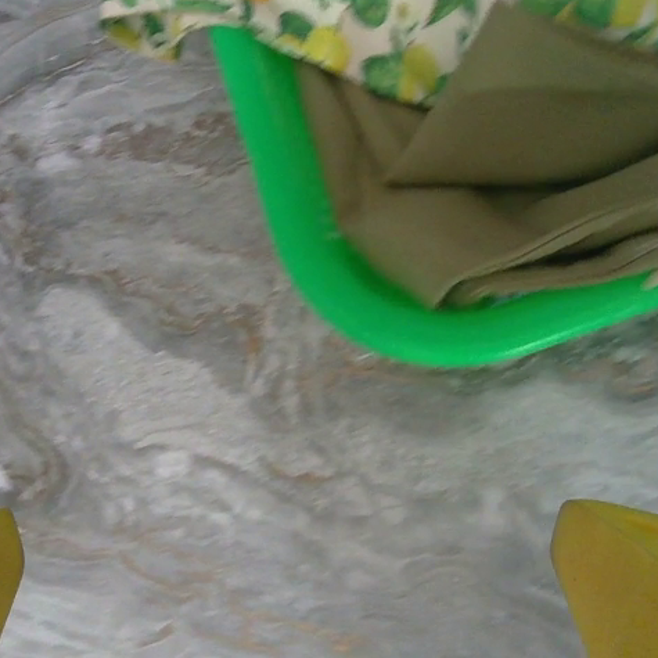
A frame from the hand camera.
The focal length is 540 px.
From the camera's perspective, is 'to the left of the floral skirt at <391, 27>' a wrong description of where the olive-khaki skirt at <529, 175> is?
yes
Turn the image a quarter turn anticlockwise: which of the olive-khaki skirt at <529, 175> or the floral skirt at <391, 27> is then nearer the right-hand edge?
the olive-khaki skirt
Trimming the image from the bottom edge upward, which of the floral skirt at <391, 27> or the olive-khaki skirt at <529, 175> stays visible longer?
the floral skirt
Which sideways direction, right or left, would not bring the gripper nearer to the olive-khaki skirt at <529, 175> as the camera sees it?
left
